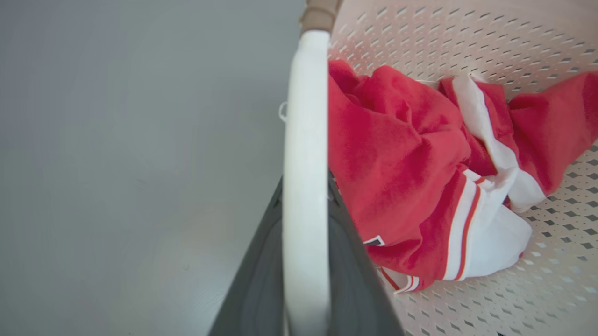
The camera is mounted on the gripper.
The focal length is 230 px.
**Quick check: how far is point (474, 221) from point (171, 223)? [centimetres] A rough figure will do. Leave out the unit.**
28

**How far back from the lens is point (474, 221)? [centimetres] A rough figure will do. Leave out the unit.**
17

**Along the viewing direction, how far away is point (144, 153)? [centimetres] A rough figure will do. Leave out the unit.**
24

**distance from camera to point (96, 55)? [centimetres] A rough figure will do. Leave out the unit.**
24

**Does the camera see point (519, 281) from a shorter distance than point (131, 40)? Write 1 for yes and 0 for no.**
1

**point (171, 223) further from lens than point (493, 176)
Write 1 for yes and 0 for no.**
1

